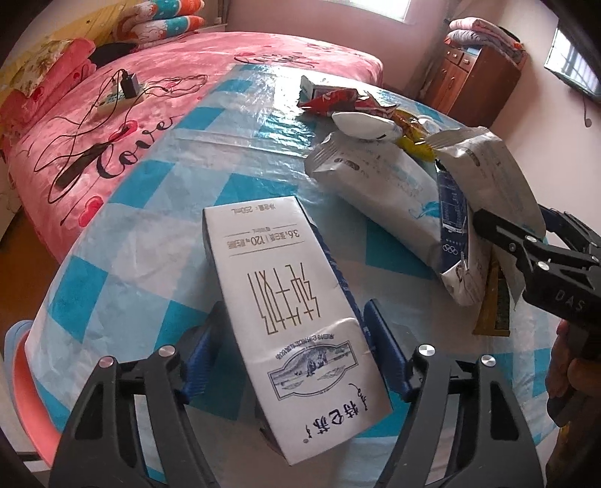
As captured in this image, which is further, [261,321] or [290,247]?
[290,247]

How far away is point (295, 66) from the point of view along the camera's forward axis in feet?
1.908

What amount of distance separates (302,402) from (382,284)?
95 millimetres

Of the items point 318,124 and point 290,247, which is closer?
point 290,247

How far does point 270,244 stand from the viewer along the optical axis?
109 mm

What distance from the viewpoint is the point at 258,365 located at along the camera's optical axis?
0.257 feet

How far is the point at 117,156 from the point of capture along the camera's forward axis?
1.017 feet

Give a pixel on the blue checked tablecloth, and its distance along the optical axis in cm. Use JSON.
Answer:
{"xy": [158, 195], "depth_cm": 15.7}

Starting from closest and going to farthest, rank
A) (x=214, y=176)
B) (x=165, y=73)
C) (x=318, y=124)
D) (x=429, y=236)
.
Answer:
(x=429, y=236)
(x=214, y=176)
(x=318, y=124)
(x=165, y=73)

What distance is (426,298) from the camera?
0.142 meters

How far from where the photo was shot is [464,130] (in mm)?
129

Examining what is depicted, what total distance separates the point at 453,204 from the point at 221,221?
16.5 centimetres

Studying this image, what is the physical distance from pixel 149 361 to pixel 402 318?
14.0 centimetres

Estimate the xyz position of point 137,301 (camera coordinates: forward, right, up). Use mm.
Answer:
(115, -99, -35)

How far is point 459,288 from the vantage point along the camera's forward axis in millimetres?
116

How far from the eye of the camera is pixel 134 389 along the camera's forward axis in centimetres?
5.5

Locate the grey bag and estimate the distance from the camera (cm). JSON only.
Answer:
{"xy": [485, 173], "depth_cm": 11.7}

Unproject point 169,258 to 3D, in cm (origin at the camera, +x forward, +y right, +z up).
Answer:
(13.3, -8.2, -0.9)

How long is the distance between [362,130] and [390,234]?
0.277ft
